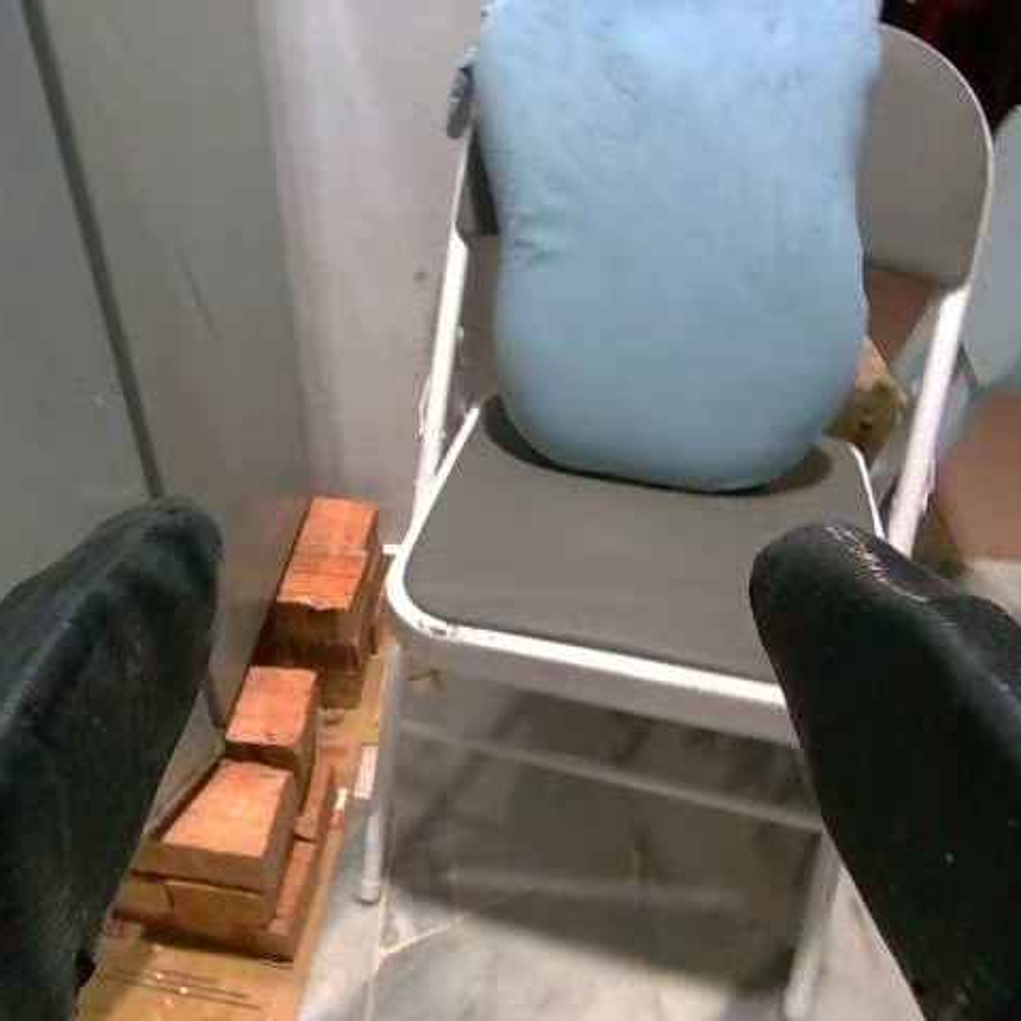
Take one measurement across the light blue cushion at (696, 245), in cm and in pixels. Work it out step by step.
Actual span ≈ 28.5 cm
Edge pixels: (503, 245), (860, 245)
Span in pixels = 860 - 503 = 357 px
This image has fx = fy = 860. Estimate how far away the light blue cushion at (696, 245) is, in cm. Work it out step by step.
Distance = focal length · actual span / span in pixels = 860 · 28.5 / 357 = 68.7 cm
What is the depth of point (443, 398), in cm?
82.2
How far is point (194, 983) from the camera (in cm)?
83.6
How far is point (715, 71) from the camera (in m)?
0.664
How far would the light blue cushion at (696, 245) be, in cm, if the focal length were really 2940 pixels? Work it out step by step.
Distance = focal length · actual span / span in pixels = 2940 · 28.5 / 357 = 234.7 cm
